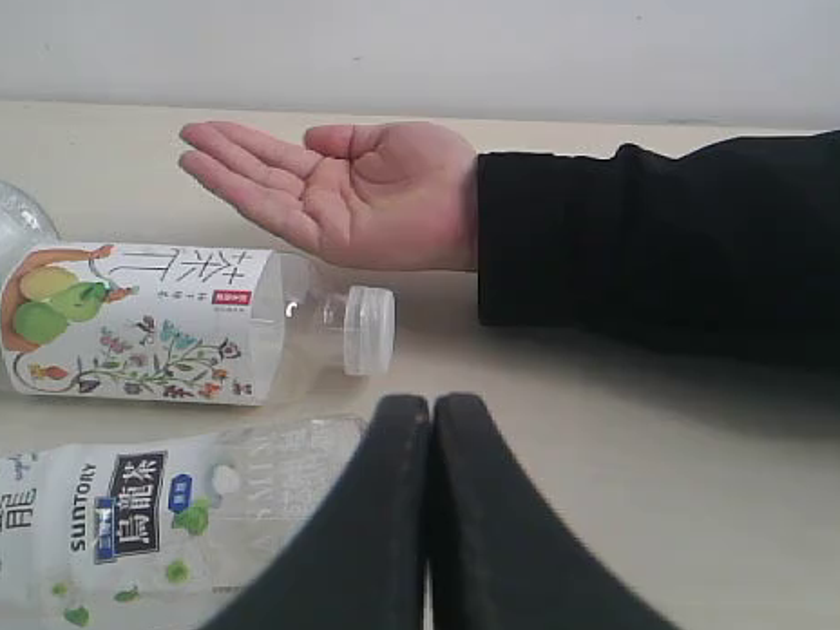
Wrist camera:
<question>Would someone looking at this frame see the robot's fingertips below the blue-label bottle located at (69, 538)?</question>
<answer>No.</answer>
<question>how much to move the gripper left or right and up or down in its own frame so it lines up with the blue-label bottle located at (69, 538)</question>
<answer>Go 10.8 centimetres to the left and 11.9 centimetres down.</answer>
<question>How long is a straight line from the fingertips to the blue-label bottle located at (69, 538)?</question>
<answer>It's 20.2 centimetres.</answer>
